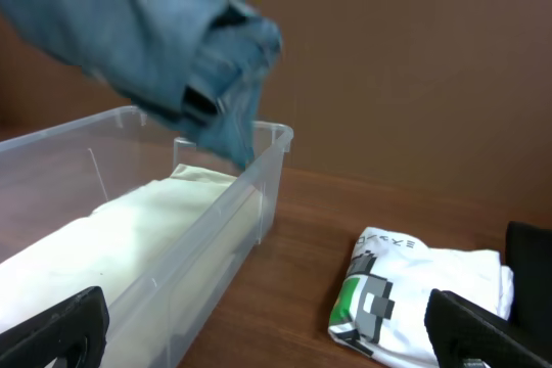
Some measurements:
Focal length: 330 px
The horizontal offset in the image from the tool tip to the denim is 6.1 centimetres left.
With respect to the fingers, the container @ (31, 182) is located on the left.
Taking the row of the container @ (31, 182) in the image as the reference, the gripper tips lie below it.
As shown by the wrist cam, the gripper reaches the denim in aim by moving up.
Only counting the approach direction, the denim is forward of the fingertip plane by 16.1 centimetres.
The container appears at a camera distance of 37.1 centimetres.
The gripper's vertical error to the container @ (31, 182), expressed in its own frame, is 8.2 centimetres down.
